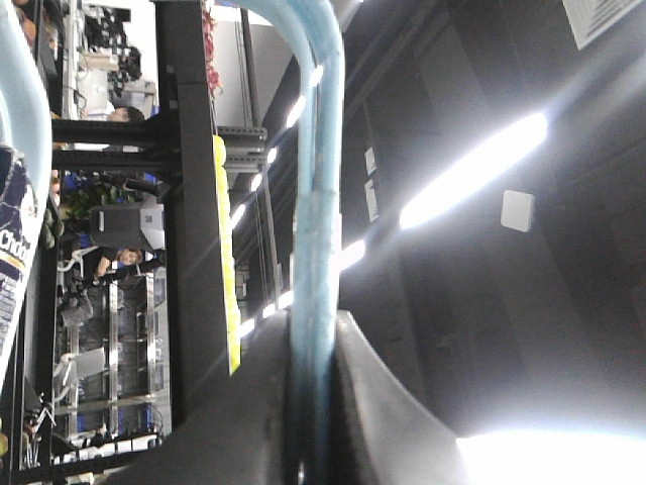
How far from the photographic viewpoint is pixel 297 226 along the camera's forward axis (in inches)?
4.28

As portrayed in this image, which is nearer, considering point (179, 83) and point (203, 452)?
point (203, 452)

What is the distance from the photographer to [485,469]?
6.4cm

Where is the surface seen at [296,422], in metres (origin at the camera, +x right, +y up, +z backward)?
(-0.003, -0.041, -0.101)

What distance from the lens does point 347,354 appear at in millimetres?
95

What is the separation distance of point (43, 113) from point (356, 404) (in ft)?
0.82

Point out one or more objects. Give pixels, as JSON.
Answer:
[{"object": "raised hoop handle", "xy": [318, 202]}]

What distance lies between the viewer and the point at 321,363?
0.10 m

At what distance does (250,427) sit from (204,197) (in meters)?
1.53

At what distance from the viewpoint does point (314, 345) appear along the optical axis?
0.11m

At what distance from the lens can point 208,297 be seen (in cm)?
148.2

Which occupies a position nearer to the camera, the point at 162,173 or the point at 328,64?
the point at 328,64

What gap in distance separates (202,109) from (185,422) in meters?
1.67

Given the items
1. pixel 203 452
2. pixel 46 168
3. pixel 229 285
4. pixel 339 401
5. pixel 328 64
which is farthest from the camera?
pixel 229 285

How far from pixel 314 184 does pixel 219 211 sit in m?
1.47

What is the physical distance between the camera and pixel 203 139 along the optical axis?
162.9 cm

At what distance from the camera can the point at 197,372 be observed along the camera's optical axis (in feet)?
4.62

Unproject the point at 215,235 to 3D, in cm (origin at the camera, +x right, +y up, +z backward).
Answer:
(-29.3, -4.8, -152.7)
